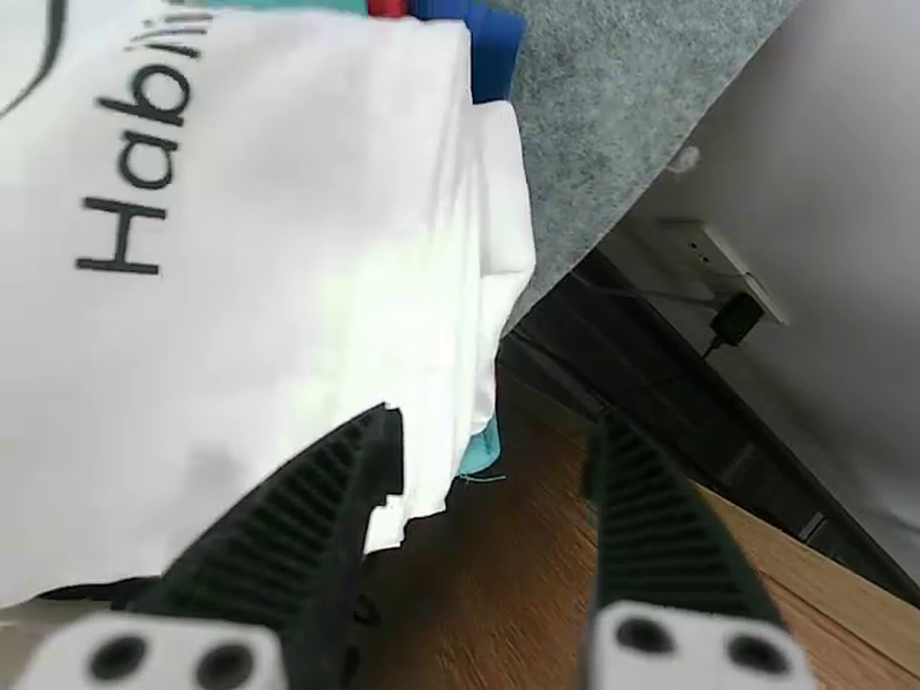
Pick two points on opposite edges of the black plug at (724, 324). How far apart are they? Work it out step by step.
Physical size ≈ 4.5 cm
Edges: (715, 316), (742, 340)
Size in pixels = √((742 − 715)² + (340 − 316)²) = 36 px
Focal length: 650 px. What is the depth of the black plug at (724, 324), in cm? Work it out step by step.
Depth = focal length × physical size / size in pixels = 650 × 4.5 / 36 = 81.2 cm
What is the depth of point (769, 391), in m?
1.046
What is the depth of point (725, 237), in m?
0.793
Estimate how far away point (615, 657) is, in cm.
7.3
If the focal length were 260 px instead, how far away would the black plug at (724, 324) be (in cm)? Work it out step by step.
Depth = focal length × physical size / size in pixels = 260 × 4.5 / 36 = 32.5 cm
